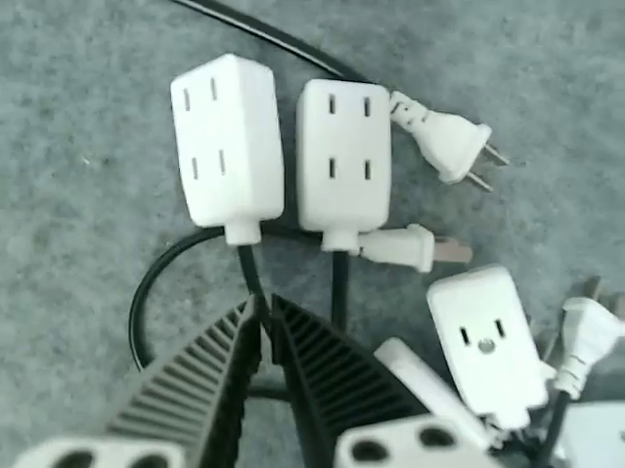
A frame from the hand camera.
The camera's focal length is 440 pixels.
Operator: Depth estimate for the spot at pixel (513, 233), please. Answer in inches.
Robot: 7.4 inches
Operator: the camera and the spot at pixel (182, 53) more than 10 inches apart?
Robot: no
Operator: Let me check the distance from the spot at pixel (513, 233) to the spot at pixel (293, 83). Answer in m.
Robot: 0.110 meters
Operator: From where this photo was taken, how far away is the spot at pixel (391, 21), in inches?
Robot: 6.9 inches
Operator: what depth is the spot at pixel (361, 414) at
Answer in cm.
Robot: 8.4 centimeters
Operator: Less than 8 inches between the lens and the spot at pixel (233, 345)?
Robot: yes
